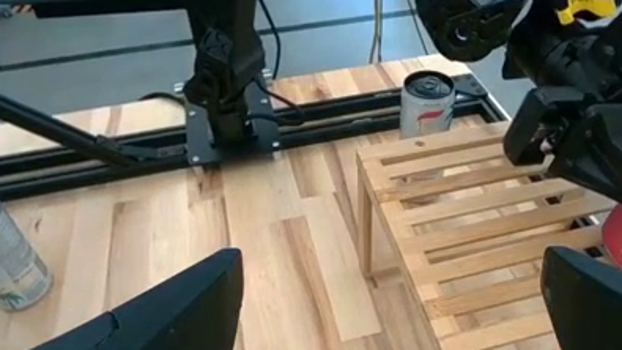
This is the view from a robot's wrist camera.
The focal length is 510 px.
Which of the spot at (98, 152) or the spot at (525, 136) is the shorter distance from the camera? spot at (525, 136)
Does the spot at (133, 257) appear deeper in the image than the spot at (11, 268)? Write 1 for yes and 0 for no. 1
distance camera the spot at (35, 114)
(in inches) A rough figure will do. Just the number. 24
